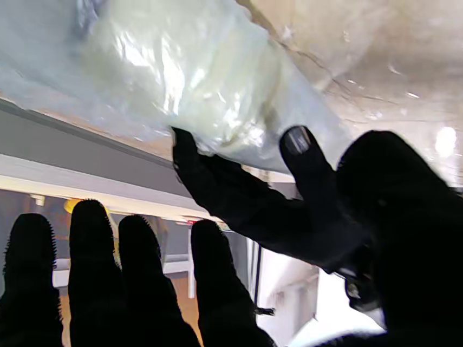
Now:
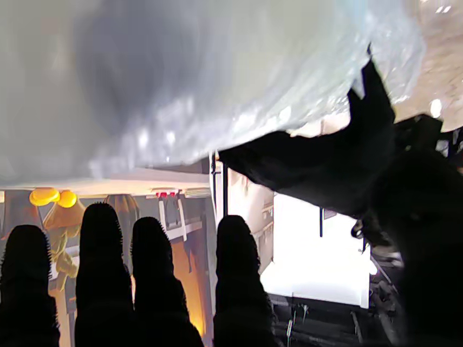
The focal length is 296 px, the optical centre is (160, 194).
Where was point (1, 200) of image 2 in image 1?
[39, 203]
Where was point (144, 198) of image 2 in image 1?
[174, 224]
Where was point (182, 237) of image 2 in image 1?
hidden
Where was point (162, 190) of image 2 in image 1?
[194, 219]
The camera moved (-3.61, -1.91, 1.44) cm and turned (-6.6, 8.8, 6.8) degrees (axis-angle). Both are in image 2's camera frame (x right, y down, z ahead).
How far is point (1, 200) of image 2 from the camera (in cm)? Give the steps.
In image 1: (39, 203)
Lens distortion: small
With the camera's turn undone = (39, 203) rotated by (6.6, -8.8, -6.8) degrees = (-18, 187)
Disparity in x = -18 - 1 = -19 px
Pixels from centre = -18 - 160 = -178 px
Depth = (focal length * move right - pixels from centre * move ahead) / disparity = (296 * (-3.61) - (-178) * 1.44) / (-19) = (-1068.56 - (-256.32)) / (-19) = -812.24 / (-19) = 42.7 cm
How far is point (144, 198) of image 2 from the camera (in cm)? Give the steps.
In image 1: (174, 224)
Lens distortion: small
With the camera's turn undone = (174, 224) rotated by (6.6, -8.8, -6.8) degrees = (130, 191)
Disparity in x = 130 - 144 = -14 px
Pixels from centre = 130 - 160 = -30 px
Depth = (focal length * move right - pixels from centre * move ahead) / disparity = (296 * (-3.61) - (-30) * 1.44) / (-14) = (-1068.56 - (-43.2)) / (-14) = -1025.36 / (-14) = 73.2 cm
